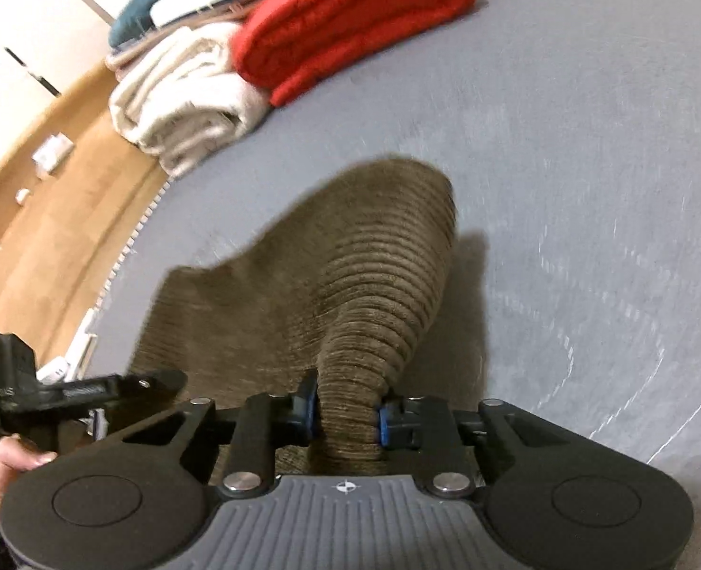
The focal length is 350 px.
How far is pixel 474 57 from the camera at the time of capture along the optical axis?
45.3 cm

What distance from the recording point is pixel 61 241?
0.857 metres

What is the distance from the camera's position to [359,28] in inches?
24.86

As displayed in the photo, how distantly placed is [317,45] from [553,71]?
563 mm

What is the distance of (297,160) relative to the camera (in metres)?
0.581

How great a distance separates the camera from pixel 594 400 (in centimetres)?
16.0

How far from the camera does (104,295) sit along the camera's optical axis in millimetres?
962

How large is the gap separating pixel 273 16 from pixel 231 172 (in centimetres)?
39.1

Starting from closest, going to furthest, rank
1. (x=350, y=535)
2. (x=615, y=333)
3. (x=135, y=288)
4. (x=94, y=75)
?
1. (x=350, y=535)
2. (x=615, y=333)
3. (x=135, y=288)
4. (x=94, y=75)

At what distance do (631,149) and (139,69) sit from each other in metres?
1.211

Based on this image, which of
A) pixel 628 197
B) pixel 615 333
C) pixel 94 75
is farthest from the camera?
pixel 94 75

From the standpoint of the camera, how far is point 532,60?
365 mm

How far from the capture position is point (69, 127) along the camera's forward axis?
85.5cm

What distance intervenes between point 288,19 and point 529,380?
2.627 ft

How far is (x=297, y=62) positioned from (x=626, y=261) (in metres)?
0.826

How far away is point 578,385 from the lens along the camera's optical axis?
172mm

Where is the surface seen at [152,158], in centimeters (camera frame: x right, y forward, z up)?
(-74.3, 112.5, 48.0)

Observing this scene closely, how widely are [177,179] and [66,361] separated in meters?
0.751

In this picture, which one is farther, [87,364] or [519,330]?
[87,364]

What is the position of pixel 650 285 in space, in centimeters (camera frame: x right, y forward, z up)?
(19.4, 16.8, 0.1)

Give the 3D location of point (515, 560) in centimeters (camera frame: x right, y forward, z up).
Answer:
(2.4, 3.5, -3.9)

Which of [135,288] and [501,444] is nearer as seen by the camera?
[501,444]

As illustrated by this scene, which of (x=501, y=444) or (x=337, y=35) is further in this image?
(x=337, y=35)
